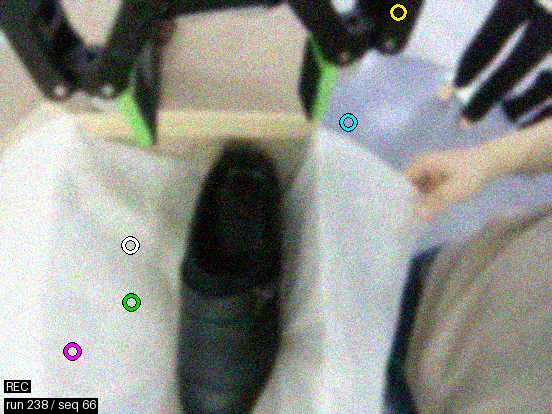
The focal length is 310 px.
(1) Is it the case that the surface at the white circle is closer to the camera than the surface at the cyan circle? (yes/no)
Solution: yes
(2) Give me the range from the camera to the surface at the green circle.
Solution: 22.6 centimeters
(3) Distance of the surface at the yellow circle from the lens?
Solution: 7.8 centimeters
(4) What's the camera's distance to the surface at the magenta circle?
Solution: 17.7 centimeters
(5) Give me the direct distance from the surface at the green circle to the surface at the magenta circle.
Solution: 6.6 centimeters
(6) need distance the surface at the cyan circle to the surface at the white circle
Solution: 136.7 centimeters
